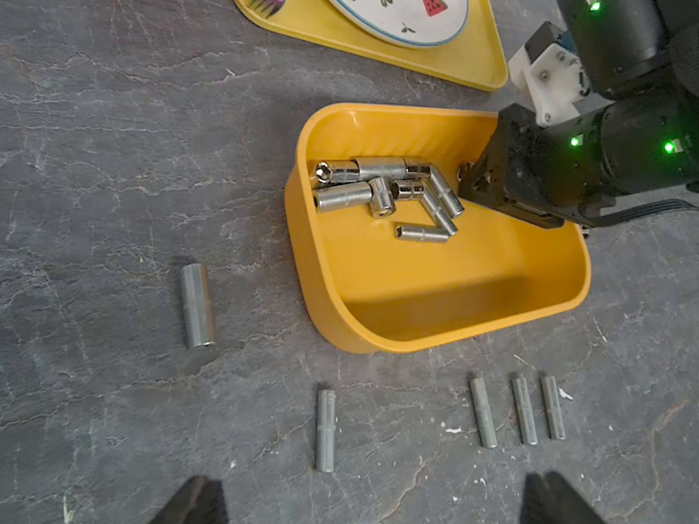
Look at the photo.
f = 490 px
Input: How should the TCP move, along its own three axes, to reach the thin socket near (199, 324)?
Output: 102 millimetres left / 95 millimetres down / 171 millimetres forward
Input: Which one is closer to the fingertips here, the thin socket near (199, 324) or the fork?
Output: the thin socket
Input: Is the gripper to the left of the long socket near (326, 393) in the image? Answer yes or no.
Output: no
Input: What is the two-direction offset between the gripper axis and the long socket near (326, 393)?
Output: 29 millimetres left / 148 millimetres down
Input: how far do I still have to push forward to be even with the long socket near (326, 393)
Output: 172 millimetres
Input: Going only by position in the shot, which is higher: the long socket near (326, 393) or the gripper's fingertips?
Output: the long socket near (326, 393)
